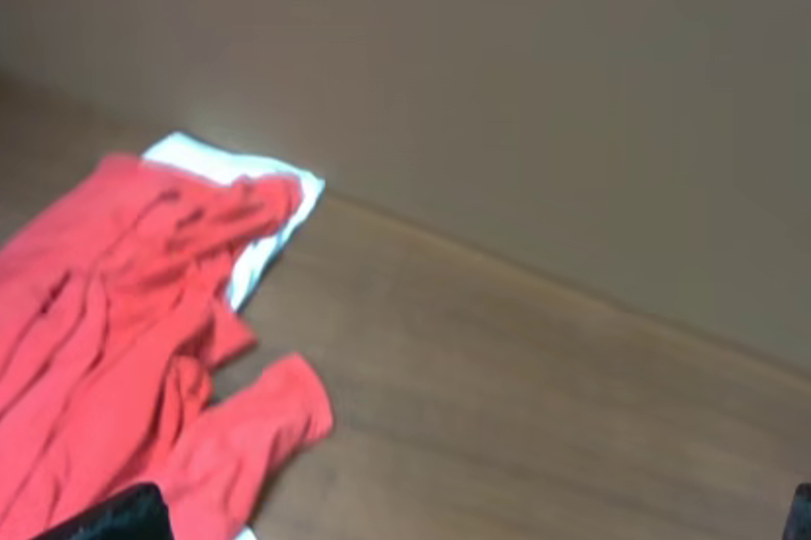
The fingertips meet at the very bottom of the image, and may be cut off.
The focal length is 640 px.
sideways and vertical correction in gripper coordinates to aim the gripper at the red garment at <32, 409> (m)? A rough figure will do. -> 0.28m left, 0.17m down
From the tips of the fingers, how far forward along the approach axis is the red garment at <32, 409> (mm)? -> 249mm
